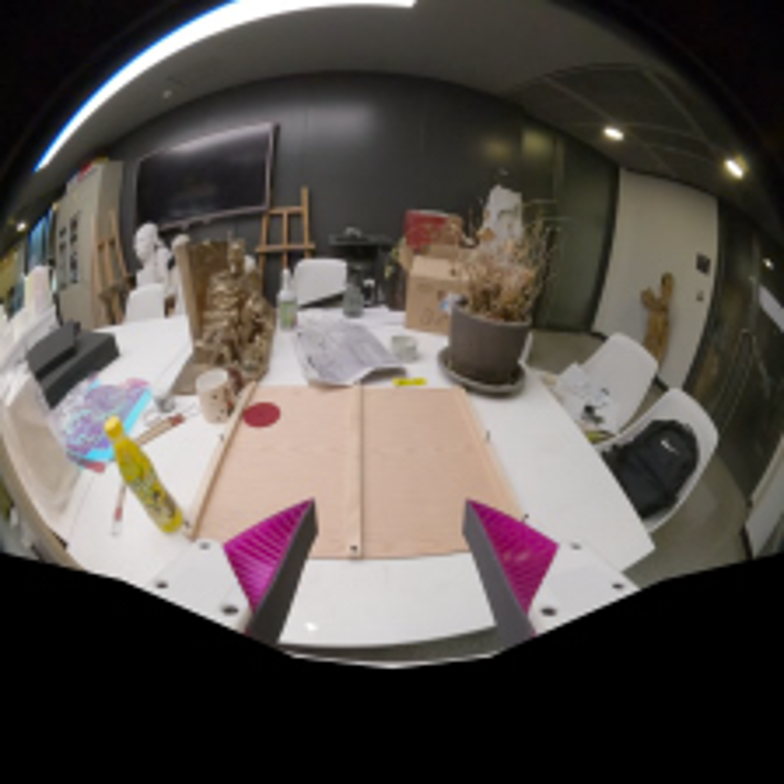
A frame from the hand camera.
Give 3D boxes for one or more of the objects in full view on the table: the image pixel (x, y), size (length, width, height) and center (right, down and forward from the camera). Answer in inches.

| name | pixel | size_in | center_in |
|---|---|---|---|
| wooden drawing board | [386, 474] | [21.8, 17.1, 0.7] | [-2.8, 4.7, 22.9] |

